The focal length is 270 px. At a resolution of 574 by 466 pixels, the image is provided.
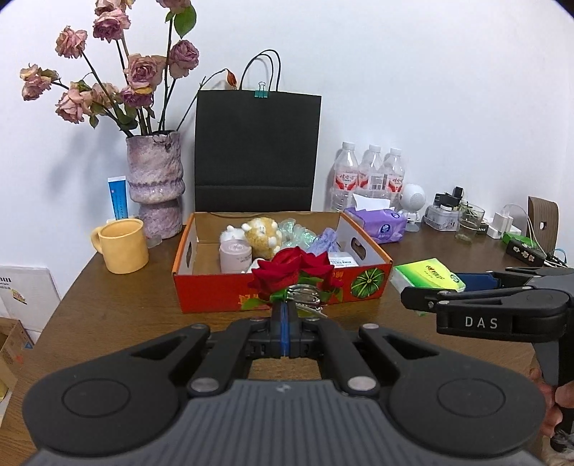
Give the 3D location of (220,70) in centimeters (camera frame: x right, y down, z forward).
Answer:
(-15.3, -40.4, 53.1)

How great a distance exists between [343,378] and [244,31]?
0.70m

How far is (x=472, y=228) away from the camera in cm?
68.2

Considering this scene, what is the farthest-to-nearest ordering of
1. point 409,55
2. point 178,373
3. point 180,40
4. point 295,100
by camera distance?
point 409,55 → point 295,100 → point 180,40 → point 178,373

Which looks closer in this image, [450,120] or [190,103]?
[190,103]

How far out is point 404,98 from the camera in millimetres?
629

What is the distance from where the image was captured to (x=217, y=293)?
0.36m

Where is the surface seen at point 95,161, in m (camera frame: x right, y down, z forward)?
(-0.501, -0.210, 0.560)

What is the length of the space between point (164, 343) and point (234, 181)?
0.49 meters

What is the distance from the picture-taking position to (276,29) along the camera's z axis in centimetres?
50.2

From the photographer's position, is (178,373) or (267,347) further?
(267,347)

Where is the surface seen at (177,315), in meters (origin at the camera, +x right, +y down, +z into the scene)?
(-0.159, 0.110, 0.363)

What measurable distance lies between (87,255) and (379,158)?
2.943 ft

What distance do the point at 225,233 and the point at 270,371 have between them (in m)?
0.29

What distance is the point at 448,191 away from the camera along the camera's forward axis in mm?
787

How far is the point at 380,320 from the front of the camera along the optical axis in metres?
0.38

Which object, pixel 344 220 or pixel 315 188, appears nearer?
pixel 344 220

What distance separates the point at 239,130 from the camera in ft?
1.64

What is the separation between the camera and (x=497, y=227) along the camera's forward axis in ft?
2.40

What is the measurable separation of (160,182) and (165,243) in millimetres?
139

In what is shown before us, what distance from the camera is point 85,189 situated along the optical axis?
22.95 inches

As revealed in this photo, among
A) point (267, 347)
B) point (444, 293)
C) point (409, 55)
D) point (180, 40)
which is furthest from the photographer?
point (409, 55)

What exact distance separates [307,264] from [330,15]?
0.69 metres
